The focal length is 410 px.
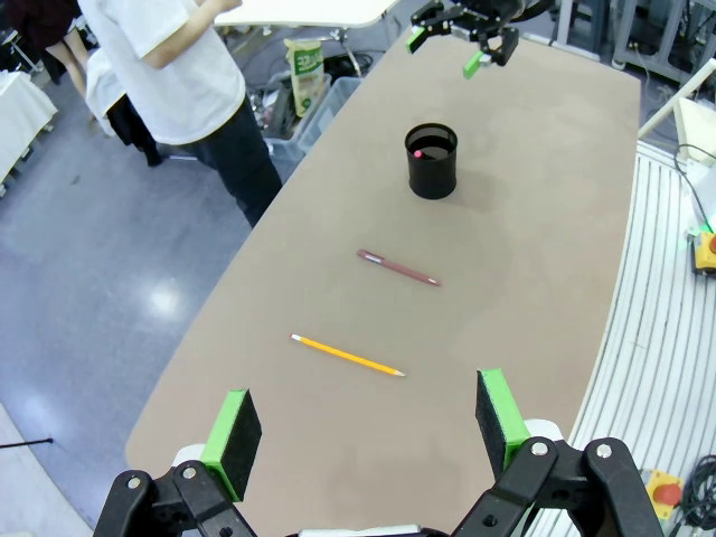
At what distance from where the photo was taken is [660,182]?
0.752 metres

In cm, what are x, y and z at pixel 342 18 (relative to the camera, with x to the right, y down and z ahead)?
(-4.8, -72.6, 98.4)

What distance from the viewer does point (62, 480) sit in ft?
4.948

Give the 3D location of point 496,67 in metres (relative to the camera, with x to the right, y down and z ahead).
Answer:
(0.307, -0.470, 0.796)

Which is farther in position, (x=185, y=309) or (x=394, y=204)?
(x=185, y=309)

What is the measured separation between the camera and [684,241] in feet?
2.244

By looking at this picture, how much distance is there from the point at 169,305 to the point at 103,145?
5.548 feet

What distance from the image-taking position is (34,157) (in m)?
2.816

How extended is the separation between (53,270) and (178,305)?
3.842 feet

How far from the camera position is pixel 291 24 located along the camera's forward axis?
1.048 meters

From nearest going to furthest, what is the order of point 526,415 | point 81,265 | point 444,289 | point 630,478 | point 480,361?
1. point 630,478
2. point 526,415
3. point 480,361
4. point 444,289
5. point 81,265

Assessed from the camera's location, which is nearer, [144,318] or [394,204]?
[394,204]

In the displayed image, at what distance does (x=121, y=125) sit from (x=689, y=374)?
2627 millimetres

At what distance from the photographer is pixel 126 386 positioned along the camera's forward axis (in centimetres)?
168.0

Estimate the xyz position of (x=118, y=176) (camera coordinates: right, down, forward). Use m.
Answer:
(-1.621, -0.673, 2.334)

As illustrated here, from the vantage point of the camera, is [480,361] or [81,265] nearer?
[480,361]

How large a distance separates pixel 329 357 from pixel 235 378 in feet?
0.505

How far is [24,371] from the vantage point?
71.79 inches

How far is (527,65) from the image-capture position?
2.576 ft

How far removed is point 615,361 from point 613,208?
0.902 feet

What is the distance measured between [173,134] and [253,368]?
71.6 centimetres

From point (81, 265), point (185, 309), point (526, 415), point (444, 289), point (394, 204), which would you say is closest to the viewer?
point (526, 415)

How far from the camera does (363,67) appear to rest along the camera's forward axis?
224.4cm
